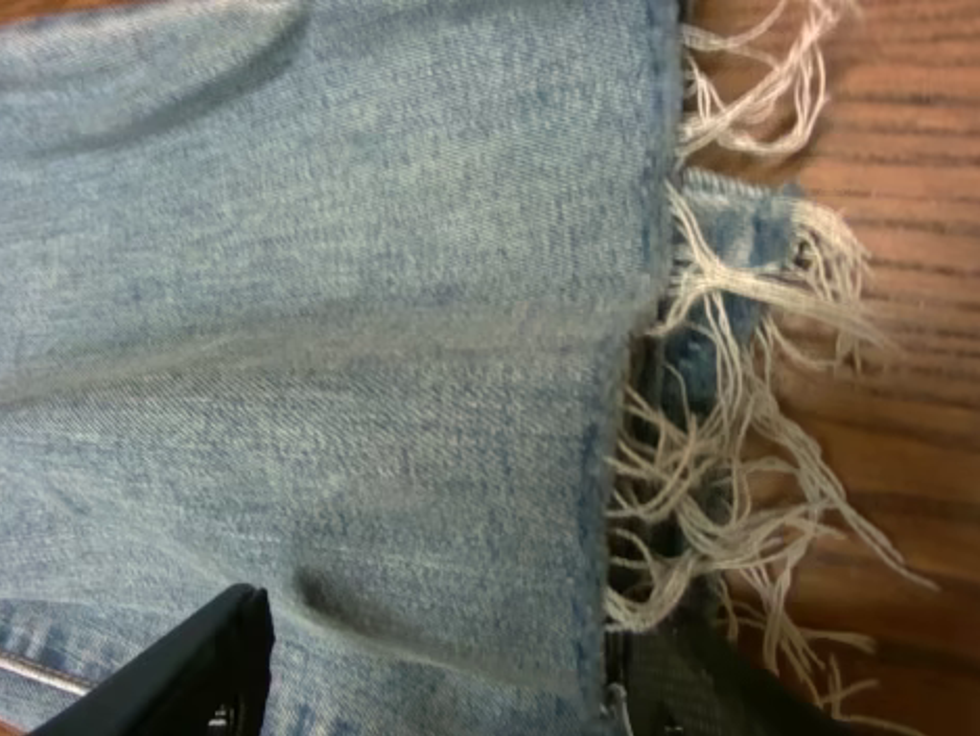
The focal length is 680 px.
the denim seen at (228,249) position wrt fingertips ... Left by 1.7 inches, up by 1.5 inches, forward by 2.5 inches
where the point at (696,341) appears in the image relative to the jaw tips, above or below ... Above
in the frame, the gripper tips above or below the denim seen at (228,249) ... Below
